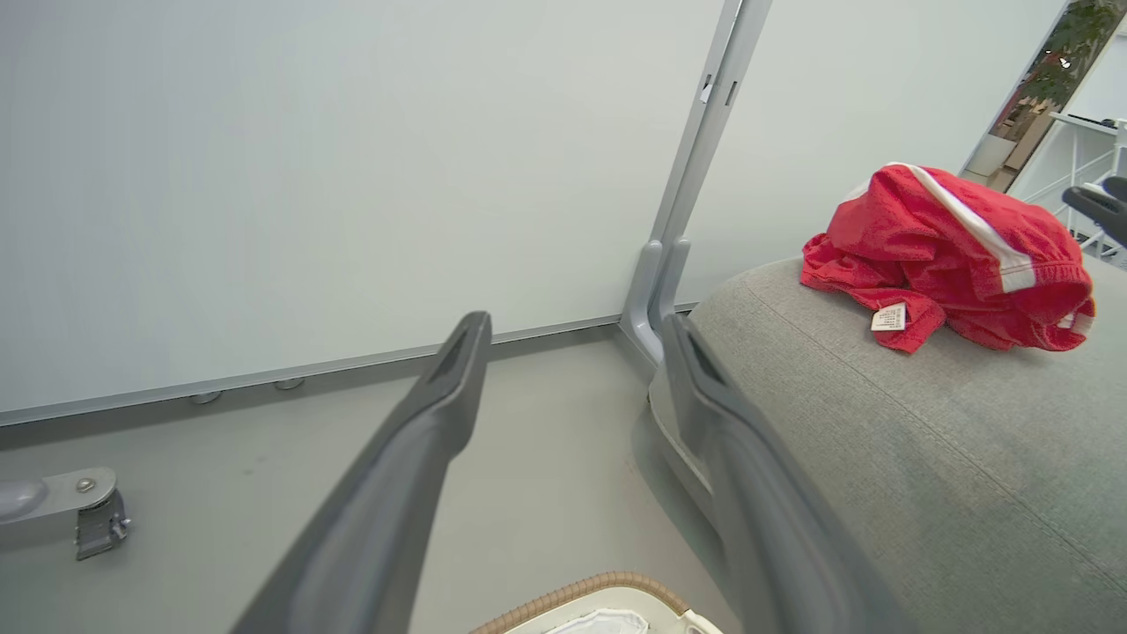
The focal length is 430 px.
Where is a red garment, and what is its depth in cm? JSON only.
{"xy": [937, 245], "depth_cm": 37.0}
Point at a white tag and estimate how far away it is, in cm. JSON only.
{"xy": [890, 318], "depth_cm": 38.4}
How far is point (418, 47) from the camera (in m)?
0.43
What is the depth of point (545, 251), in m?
0.66
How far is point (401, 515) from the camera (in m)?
0.06
